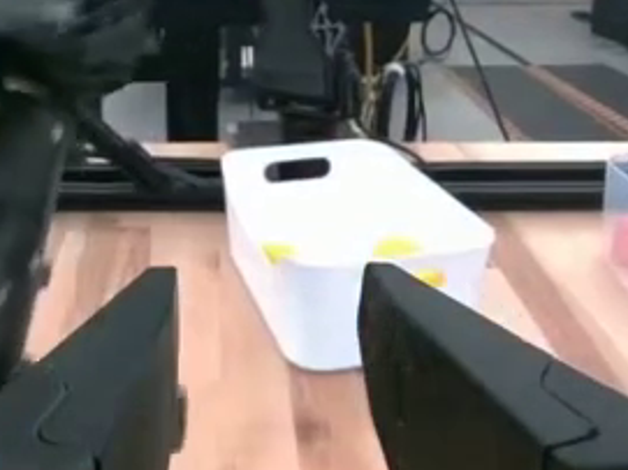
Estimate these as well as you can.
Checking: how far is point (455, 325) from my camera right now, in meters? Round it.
That's 0.09 m.
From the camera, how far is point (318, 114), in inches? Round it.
About 26 in.
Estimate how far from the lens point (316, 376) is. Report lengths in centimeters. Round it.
The camera is 48 cm from point (316, 376).
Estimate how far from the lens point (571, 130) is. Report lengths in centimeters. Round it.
Roughly 333 cm.
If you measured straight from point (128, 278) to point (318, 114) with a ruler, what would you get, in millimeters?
approx 219 mm
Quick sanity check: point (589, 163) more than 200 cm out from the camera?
Nope
